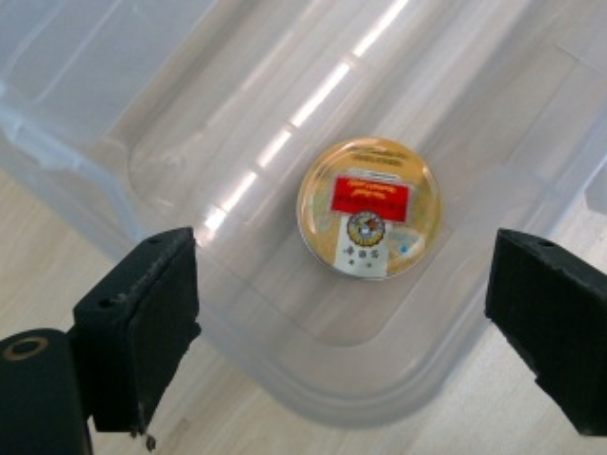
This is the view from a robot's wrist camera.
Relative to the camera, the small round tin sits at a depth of 20.1cm.
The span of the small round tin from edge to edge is 7.0cm.
